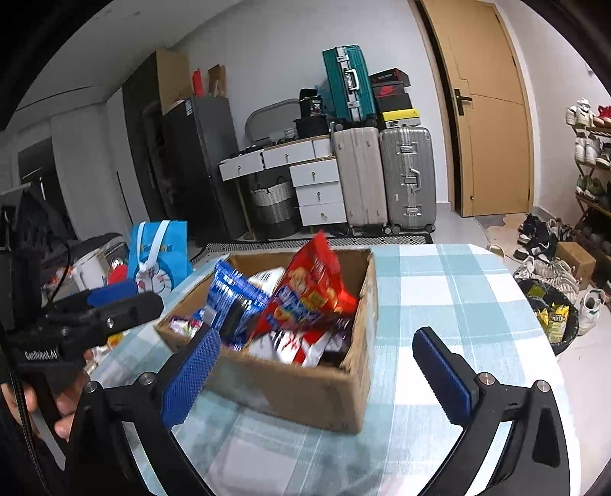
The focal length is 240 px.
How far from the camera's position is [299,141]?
1.723m

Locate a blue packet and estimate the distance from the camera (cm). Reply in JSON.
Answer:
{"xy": [233, 294], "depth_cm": 22.9}

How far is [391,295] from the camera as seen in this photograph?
367mm

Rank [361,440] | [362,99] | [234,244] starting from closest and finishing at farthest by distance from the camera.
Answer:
[361,440]
[362,99]
[234,244]

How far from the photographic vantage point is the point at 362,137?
1.516m

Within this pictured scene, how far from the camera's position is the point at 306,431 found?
0.196m

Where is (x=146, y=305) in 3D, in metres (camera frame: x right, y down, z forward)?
(-0.122, 0.030, 0.134)

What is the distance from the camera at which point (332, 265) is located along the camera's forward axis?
0.185m

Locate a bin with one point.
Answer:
(549, 313)

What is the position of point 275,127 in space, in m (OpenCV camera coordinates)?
(-0.418, -1.386, 2.062)

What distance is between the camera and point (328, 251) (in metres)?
0.182

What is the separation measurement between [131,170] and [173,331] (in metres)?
3.511

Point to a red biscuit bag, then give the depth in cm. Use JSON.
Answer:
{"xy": [309, 282], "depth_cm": 17.7}

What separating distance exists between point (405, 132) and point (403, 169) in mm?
277

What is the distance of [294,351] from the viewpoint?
0.635ft

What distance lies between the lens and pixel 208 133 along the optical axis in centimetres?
186.2

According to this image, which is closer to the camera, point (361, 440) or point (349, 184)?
point (361, 440)

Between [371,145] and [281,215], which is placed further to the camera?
[281,215]

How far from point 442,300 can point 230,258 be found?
13.14 inches

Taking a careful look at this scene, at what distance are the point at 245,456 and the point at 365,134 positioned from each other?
5.900ft

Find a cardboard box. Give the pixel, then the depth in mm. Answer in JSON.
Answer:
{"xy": [306, 393], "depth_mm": 153}
